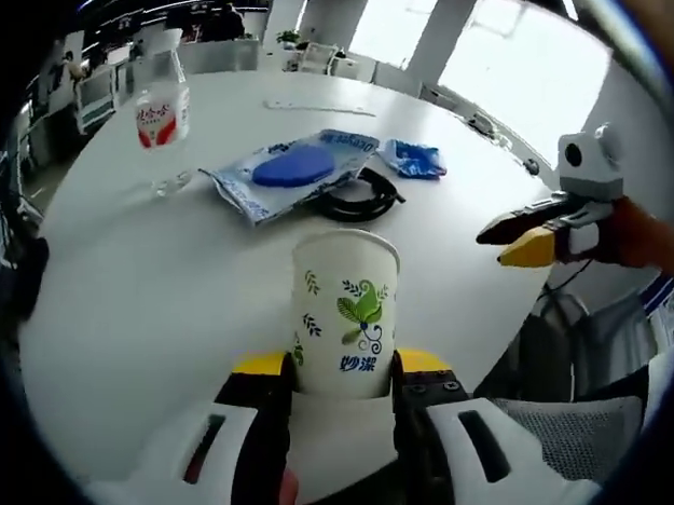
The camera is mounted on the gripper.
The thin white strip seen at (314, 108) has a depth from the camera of 44.5 cm.
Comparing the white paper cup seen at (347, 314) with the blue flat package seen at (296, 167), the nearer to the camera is the white paper cup.
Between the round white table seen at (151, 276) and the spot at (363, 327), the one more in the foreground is the spot at (363, 327).
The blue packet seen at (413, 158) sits 36.6 cm from the camera.
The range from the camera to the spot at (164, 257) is 15.3 cm.
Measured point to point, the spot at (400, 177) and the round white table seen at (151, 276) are 33.8 cm apart.
